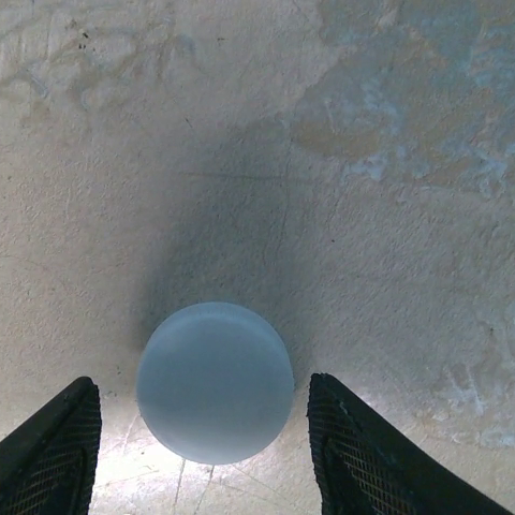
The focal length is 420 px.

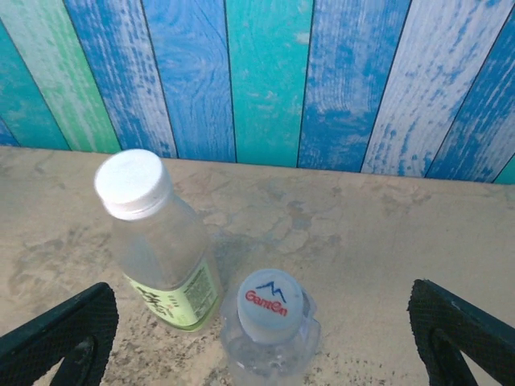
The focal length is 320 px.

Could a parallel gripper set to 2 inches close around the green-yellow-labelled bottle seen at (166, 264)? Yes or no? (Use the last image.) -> No
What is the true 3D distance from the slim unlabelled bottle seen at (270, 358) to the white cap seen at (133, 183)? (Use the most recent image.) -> Around 5 inches
